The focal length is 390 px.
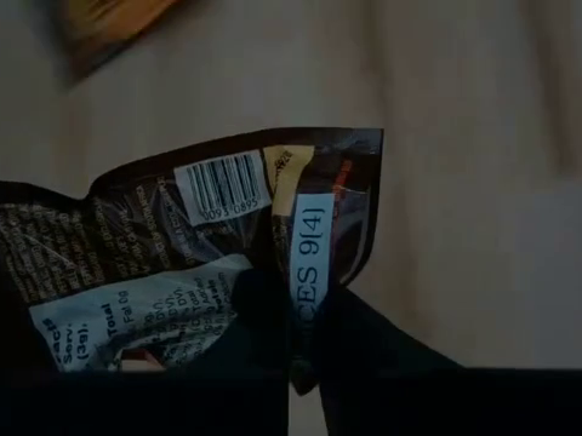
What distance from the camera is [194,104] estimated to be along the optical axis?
233mm

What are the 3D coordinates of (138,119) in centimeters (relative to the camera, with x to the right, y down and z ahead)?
(-9.4, -6.1, 23.7)

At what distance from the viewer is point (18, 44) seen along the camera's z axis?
262mm

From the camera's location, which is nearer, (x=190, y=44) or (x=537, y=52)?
(x=537, y=52)

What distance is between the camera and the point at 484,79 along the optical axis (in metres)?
0.21

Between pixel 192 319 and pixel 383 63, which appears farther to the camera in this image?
pixel 383 63

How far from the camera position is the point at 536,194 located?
7.72 inches

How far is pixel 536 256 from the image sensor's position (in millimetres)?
192

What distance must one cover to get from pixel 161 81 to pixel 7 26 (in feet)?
0.45

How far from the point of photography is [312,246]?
0.292ft

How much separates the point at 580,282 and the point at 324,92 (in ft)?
0.51

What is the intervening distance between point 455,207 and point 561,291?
60mm

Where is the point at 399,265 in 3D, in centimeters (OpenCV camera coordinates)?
(5.4, 2.4, 20.1)

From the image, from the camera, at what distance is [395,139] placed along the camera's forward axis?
0.21 meters

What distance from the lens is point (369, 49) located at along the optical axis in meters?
0.22

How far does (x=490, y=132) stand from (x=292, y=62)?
112 millimetres

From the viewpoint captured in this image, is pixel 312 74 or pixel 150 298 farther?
pixel 312 74

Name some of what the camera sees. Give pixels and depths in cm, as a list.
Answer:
- brown packet [178, 267]: 10.5 cm
